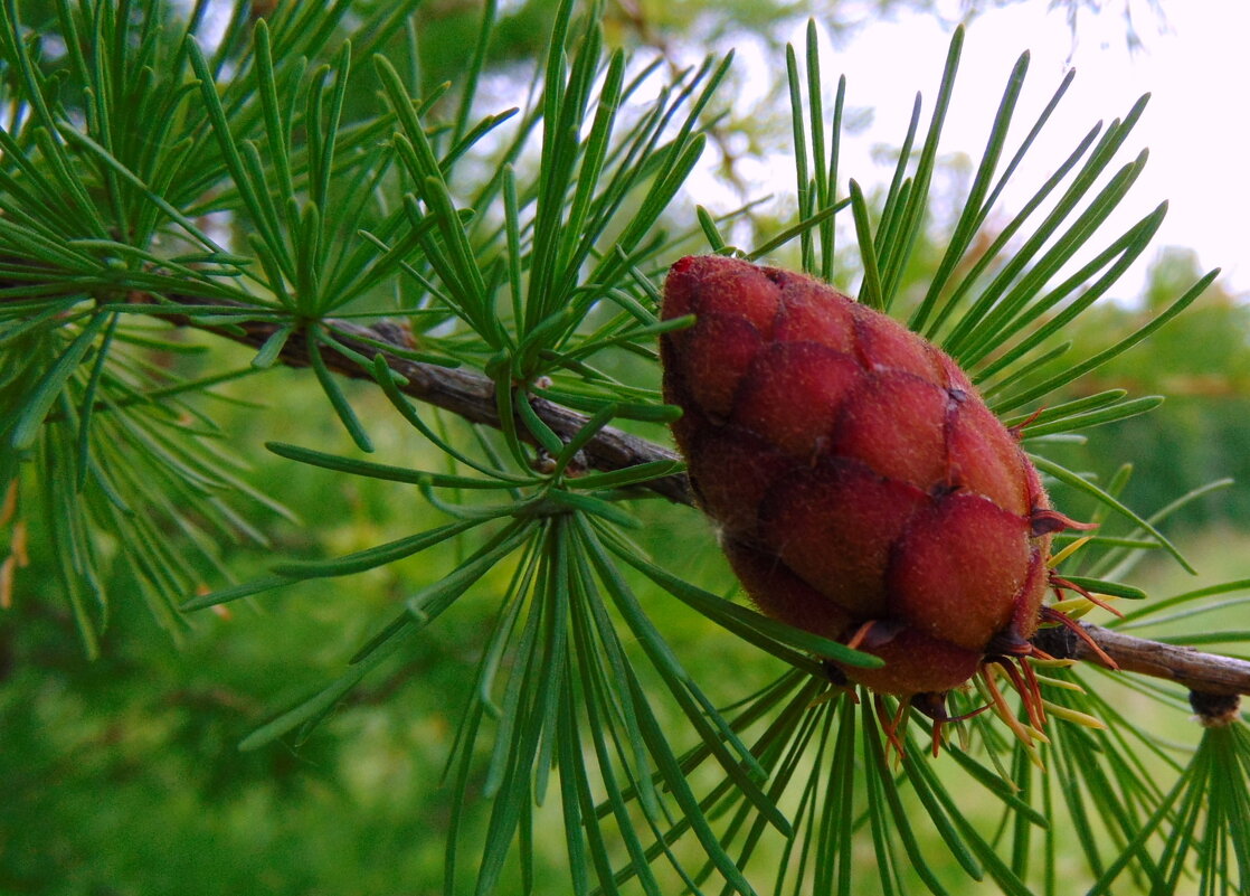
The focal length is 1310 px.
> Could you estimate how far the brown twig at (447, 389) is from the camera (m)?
0.079
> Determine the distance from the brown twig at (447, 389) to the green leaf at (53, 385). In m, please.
0.022
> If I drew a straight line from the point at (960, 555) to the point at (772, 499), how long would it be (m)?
0.009
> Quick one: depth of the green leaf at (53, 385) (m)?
0.069
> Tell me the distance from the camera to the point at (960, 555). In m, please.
0.061
